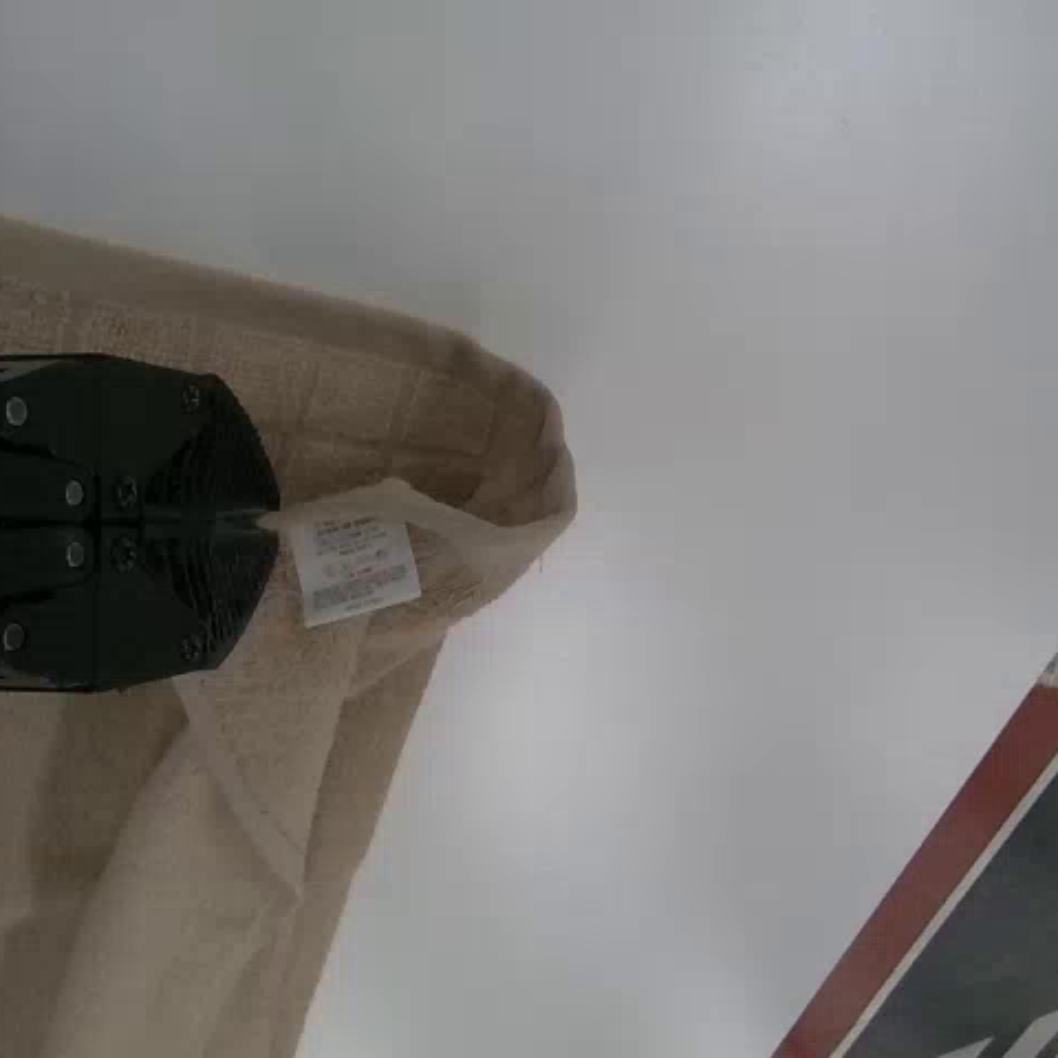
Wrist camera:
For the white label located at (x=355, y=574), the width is 3.4 cm.
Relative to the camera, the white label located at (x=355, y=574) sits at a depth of 26.7 cm.
